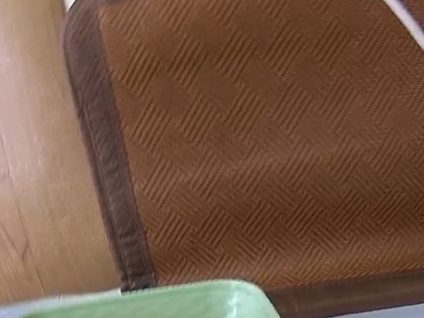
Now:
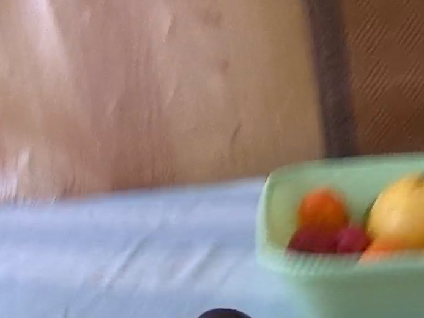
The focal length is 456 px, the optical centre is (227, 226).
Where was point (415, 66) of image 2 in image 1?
[205, 159]
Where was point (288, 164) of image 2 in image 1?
[83, 279]
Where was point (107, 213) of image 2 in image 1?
out of view
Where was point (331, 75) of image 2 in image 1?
[111, 180]
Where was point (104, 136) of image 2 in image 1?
out of view
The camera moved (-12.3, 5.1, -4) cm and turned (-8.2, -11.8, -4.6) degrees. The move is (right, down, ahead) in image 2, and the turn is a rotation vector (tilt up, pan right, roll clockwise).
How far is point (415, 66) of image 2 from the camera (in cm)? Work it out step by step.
Same point in image 1: (205, 159)
Lens distortion: too large to triangulate
Depth by eye: about 41.2 cm
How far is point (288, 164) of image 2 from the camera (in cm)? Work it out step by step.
Same point in image 1: (83, 279)
Lens distortion: too large to triangulate
Depth by eye: about 51.0 cm
